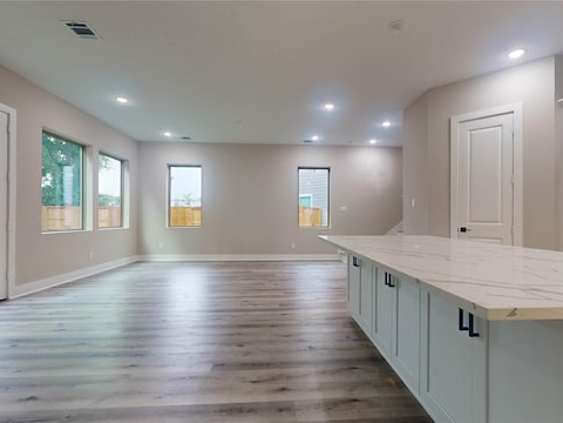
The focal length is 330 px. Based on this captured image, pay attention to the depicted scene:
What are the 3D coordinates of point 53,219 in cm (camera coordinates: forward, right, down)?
(506, -323, 11)

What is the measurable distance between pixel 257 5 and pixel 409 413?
9.61ft

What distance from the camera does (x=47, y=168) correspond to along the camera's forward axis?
4945mm

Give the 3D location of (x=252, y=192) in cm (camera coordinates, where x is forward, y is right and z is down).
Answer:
(771, -63, -45)

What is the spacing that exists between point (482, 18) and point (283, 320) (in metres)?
3.18

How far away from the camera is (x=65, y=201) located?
5356 mm

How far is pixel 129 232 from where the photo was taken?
729 cm

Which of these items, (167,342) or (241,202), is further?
(241,202)

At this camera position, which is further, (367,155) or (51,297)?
(367,155)

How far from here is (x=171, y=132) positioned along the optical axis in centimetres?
676

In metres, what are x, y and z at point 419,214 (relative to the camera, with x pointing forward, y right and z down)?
(4.46, 1.98, 0.04)

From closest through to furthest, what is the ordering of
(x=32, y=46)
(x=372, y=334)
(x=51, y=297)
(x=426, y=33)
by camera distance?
(x=372, y=334), (x=426, y=33), (x=32, y=46), (x=51, y=297)

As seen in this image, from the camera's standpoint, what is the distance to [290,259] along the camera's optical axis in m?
7.61

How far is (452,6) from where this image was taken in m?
2.40

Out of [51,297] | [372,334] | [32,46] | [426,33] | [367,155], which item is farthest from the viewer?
[367,155]

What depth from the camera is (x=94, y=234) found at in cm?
597

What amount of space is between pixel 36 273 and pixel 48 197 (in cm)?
105

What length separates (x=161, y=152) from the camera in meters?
7.67

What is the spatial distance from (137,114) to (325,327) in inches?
182

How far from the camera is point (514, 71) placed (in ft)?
10.9

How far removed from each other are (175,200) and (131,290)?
3.50m

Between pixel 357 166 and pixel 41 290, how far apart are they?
20.3ft
